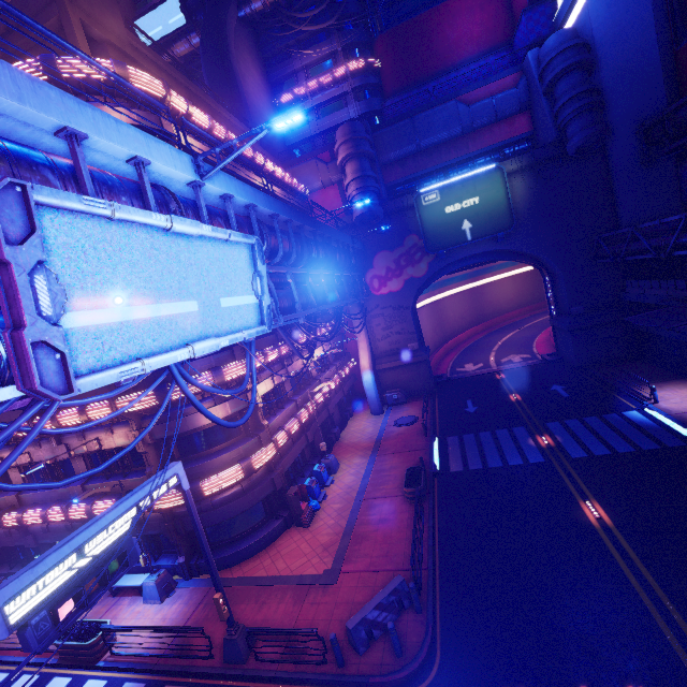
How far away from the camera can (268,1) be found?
36531mm

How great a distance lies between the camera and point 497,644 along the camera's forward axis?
33.7 ft

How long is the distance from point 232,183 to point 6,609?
38.5 ft

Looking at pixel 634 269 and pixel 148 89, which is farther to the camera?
pixel 634 269

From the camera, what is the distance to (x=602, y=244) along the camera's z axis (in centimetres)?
2634

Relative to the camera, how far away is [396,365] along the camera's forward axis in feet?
111

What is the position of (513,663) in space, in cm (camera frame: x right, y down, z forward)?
(480, 904, 969)

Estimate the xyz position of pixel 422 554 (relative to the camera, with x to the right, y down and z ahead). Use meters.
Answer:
(3.25, 8.68, 14.13)

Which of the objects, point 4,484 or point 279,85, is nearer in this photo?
point 4,484

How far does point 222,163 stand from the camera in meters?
9.38

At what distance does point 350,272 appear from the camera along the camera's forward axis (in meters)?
28.0

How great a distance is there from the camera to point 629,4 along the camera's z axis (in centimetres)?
2359

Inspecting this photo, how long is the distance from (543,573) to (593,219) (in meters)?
27.9

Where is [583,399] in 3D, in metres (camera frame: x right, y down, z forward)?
(16.95, 3.98, 24.27)

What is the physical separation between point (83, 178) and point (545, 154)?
32757 millimetres

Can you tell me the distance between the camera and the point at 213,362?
53.9ft

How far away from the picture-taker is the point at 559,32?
81.4 feet

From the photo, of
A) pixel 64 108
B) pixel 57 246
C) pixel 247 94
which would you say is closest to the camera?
pixel 57 246

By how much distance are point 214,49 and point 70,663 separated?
4295 cm

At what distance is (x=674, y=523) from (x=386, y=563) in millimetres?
10830

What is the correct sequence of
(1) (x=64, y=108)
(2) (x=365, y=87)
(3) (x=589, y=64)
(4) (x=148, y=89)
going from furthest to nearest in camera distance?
(2) (x=365, y=87), (3) (x=589, y=64), (4) (x=148, y=89), (1) (x=64, y=108)

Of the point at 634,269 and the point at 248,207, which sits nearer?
the point at 248,207

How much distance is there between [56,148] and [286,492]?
17291 mm
